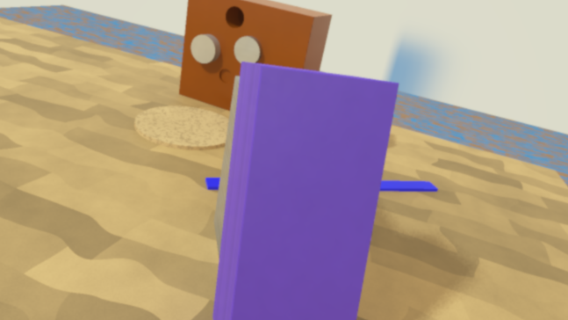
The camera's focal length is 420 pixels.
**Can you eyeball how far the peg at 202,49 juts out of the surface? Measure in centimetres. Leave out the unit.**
1.2

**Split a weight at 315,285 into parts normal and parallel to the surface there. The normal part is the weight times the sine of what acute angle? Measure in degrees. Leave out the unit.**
13

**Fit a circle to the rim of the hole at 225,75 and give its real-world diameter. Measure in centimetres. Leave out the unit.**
1.6

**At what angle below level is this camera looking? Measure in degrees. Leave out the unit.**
25

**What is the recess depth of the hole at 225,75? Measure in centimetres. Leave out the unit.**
0.3

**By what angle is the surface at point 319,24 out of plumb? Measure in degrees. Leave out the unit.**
0

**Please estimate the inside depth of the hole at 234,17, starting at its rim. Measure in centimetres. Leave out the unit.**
3.0

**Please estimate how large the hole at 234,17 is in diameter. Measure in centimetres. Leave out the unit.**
2.3

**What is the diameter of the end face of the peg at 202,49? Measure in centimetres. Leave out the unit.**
3.2

